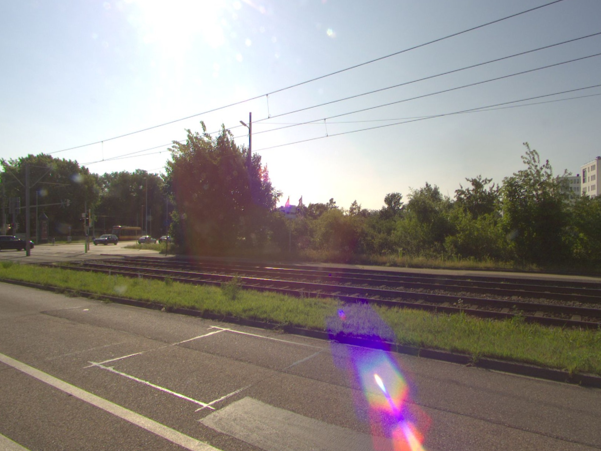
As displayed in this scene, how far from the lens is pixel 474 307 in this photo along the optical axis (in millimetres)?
8760

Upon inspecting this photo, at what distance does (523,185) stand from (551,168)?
54.3 inches

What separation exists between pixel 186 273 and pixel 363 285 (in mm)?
7946

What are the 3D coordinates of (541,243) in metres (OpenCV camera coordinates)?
(11.65, 0.84, 17.74)

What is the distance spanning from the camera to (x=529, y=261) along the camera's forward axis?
59.3 feet

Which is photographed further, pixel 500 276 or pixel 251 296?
pixel 500 276

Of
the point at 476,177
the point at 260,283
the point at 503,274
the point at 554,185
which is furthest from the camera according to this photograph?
the point at 476,177

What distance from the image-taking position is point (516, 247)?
725 inches

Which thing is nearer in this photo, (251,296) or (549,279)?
(251,296)

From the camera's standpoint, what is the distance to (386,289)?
38.2 feet

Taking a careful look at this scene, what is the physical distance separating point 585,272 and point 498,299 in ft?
31.2

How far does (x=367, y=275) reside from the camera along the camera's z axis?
14683 millimetres

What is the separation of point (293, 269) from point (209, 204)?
53.7ft

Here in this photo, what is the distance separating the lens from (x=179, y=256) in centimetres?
2900

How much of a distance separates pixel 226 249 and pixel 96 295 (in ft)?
74.1

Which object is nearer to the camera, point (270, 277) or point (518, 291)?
point (518, 291)

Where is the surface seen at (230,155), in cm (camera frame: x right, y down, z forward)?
(-549, -529, 2963)

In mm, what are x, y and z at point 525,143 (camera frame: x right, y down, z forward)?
(10725, -3734, 17611)

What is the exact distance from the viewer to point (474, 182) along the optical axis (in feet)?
122

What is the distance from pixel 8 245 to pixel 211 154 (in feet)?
88.0

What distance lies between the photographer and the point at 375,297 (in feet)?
34.3

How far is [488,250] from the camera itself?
2163cm

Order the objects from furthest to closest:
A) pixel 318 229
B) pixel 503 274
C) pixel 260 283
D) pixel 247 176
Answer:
pixel 247 176
pixel 318 229
pixel 503 274
pixel 260 283
